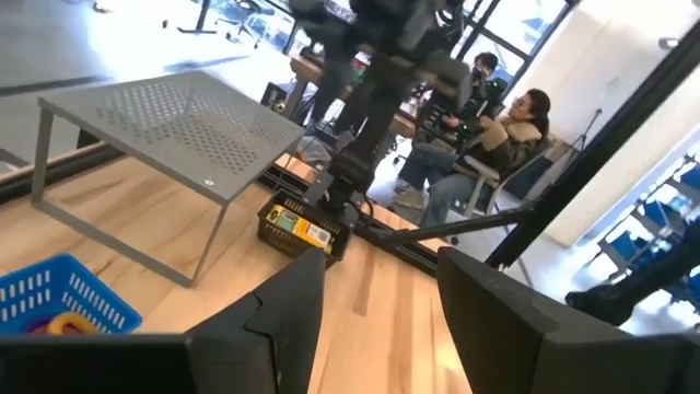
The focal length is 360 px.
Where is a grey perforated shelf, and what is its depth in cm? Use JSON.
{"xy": [175, 120], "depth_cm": 47.4}
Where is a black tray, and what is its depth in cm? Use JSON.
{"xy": [301, 228], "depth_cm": 63.7}
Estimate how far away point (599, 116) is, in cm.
399.5
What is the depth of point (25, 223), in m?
0.422
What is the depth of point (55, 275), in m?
0.352
